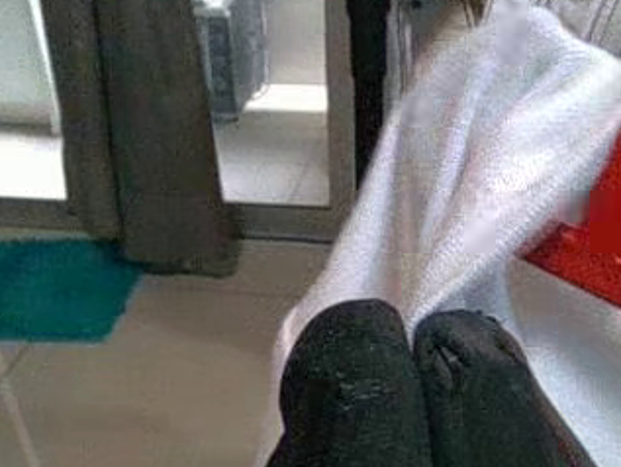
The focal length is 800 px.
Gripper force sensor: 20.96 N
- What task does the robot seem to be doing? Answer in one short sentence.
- It seems to be handling a piece of white cloth.
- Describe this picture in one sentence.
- Two dark gripper fingers are at a draped white cloth, with something red at the right and a tiled floor, a teal rug, dark curtains and glass doors behind.
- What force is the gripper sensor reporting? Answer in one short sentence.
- The gripper force sensor reads 20.96 N.
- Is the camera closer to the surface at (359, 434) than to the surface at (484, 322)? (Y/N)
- Y
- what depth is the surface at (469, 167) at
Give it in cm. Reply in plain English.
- Estimated at 11.1 centimeters.
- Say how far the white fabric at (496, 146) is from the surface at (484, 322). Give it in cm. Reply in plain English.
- About 2.9 centimeters apart.
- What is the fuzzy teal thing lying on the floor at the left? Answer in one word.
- Rug
